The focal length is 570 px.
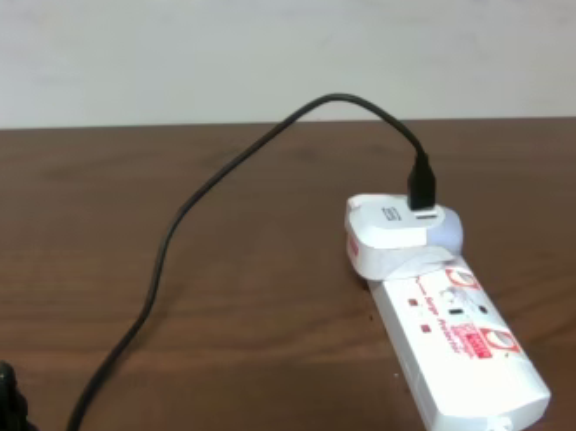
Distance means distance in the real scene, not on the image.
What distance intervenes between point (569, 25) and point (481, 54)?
0.098 metres

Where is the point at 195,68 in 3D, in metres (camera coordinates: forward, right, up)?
(0.578, -0.093, 0.149)

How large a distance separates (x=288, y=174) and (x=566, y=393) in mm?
288

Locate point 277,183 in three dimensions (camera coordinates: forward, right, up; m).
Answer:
(0.492, -0.009, 0.028)

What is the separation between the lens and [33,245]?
0.408m

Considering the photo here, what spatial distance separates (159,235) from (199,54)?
232mm

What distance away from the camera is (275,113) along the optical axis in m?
0.612

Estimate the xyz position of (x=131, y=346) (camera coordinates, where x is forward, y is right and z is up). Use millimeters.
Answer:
(323, -89, -75)

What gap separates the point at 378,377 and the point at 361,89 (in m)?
0.379

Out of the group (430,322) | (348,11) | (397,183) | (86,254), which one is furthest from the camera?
(348,11)

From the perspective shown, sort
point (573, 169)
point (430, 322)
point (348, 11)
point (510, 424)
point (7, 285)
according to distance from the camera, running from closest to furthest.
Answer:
point (510, 424)
point (430, 322)
point (7, 285)
point (573, 169)
point (348, 11)

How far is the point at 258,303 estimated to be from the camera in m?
0.357

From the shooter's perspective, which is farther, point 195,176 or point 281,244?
point 195,176

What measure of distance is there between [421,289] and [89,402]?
0.621 feet

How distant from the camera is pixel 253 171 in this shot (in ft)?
1.677

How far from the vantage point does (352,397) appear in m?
0.293

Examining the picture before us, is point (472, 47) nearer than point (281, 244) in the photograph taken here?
No

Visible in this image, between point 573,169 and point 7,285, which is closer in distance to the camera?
point 7,285

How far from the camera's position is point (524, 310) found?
35.4 centimetres

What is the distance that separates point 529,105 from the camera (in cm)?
64.0

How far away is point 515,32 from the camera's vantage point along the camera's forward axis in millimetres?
592

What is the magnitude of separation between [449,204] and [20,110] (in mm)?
428

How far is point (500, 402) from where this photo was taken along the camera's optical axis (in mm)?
259
